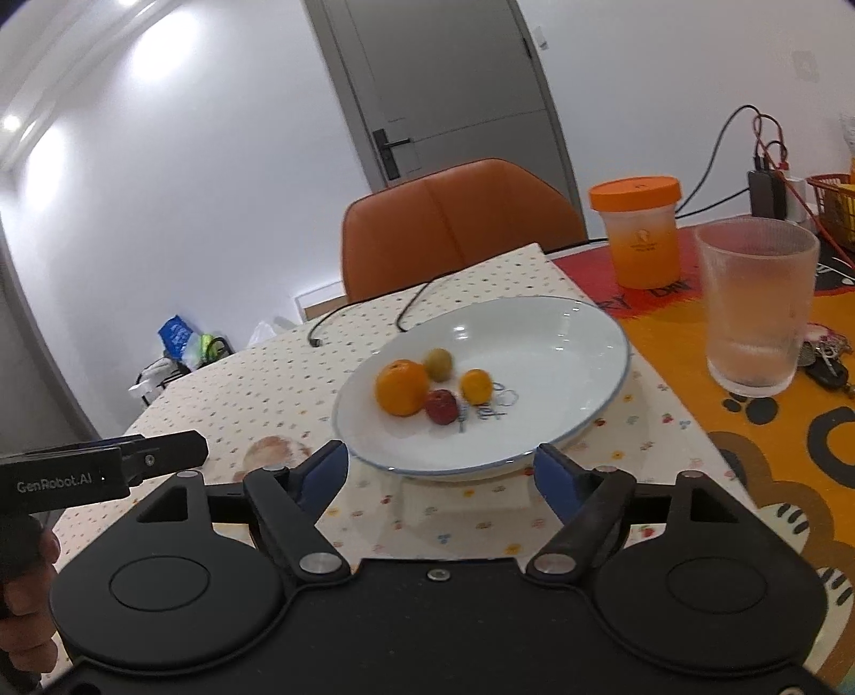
<question>Suppose this photo were printed on window glass so it reads correctly from indoors. Seen from outdoors, is the orange-lidded jar to the left or right of the red fruit at (441, 404)?</question>
<answer>left</answer>
<question>Suppose each object is pasted where the other one was. Is the red fruit at (441, 404) now to the left or right of the orange-lidded jar?</question>
<answer>right</answer>
